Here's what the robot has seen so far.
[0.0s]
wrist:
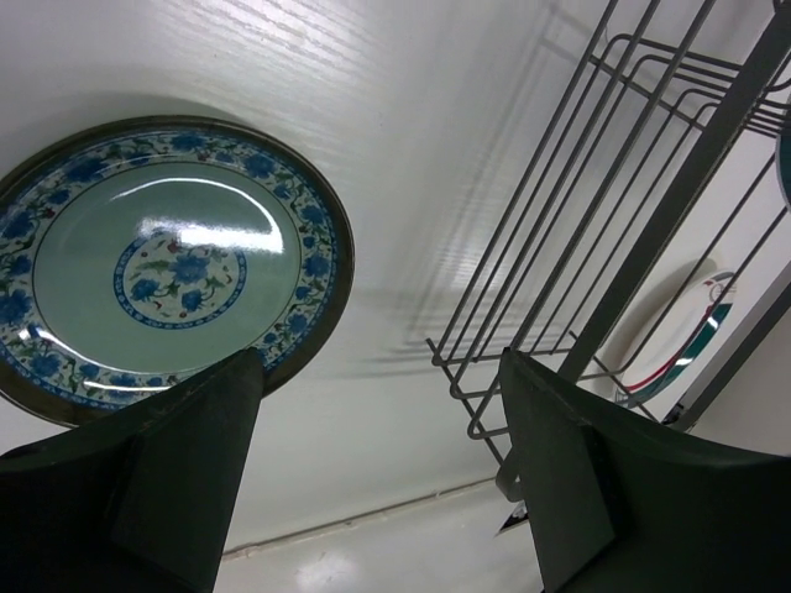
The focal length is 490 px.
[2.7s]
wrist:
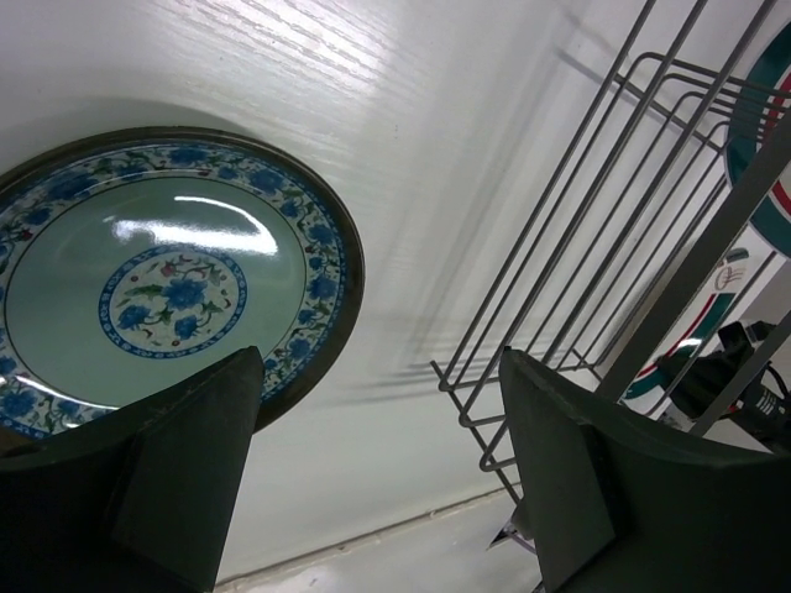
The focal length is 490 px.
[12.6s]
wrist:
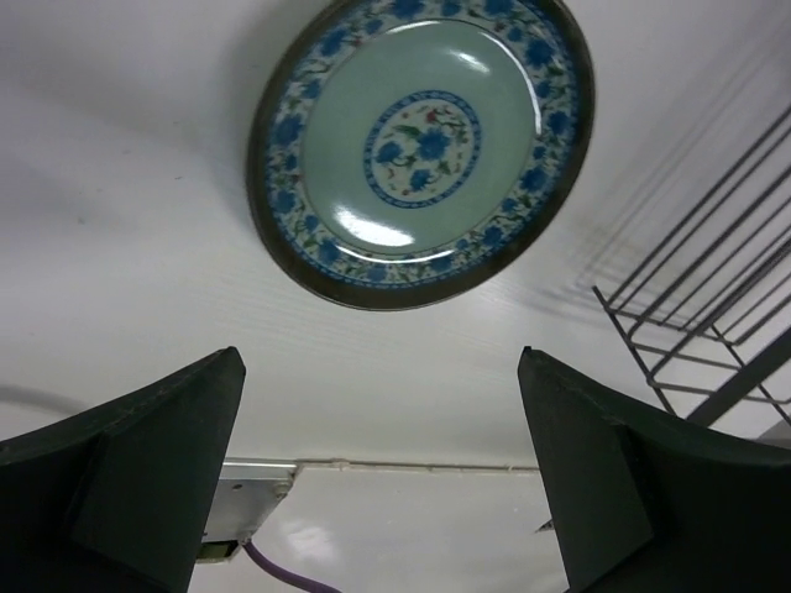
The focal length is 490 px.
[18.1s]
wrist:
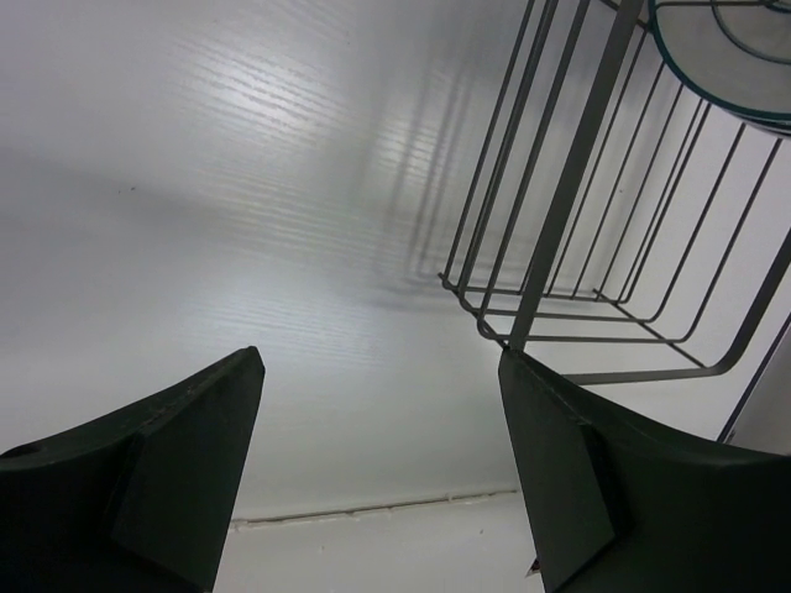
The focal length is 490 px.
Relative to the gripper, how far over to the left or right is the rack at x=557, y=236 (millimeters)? 78 millimetres to the right
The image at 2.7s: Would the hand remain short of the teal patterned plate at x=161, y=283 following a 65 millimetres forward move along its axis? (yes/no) no
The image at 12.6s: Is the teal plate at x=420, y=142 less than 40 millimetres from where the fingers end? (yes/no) no
